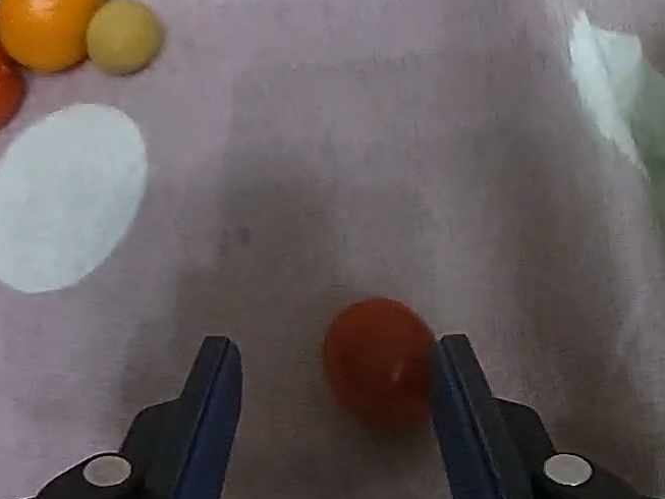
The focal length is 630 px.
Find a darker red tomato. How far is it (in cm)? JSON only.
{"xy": [376, 345], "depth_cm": 12.8}
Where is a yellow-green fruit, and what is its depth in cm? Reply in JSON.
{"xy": [126, 33], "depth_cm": 19.9}
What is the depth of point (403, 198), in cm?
16.1
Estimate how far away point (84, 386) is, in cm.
15.7
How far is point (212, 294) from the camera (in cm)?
16.4
